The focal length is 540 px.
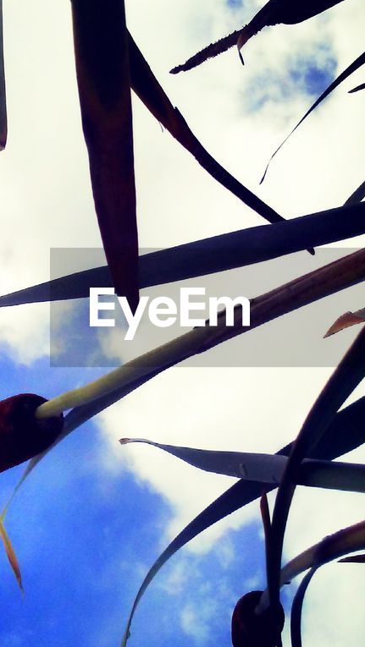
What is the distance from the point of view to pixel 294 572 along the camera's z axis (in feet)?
1.65

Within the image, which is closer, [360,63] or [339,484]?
[339,484]

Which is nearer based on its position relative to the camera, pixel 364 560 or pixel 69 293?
pixel 69 293

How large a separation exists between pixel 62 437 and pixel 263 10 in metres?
0.44

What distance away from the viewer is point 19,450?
413 mm

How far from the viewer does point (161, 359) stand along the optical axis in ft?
1.33

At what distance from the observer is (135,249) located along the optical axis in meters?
0.27

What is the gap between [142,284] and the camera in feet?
1.38

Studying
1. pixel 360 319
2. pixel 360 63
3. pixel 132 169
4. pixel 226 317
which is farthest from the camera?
pixel 360 319

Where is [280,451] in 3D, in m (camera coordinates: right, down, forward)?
(0.11, 0.15, 0.65)

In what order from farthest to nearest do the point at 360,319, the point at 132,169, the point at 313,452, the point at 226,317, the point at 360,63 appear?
the point at 360,319, the point at 360,63, the point at 313,452, the point at 226,317, the point at 132,169

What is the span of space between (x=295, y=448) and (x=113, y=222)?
23 centimetres

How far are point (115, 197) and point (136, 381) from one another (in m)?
0.24

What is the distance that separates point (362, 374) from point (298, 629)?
1.00 ft

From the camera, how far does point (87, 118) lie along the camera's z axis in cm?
23

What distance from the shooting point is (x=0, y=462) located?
16.6 inches

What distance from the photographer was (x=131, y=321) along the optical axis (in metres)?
0.33

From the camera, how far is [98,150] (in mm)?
242

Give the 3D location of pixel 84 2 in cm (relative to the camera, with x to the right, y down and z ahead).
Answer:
(-4, -14, 23)

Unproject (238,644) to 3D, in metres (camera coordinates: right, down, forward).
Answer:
(0.05, 0.27, 0.47)

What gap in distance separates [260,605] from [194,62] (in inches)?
19.6

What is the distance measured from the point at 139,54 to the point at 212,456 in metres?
0.36

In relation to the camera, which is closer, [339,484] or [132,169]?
[132,169]
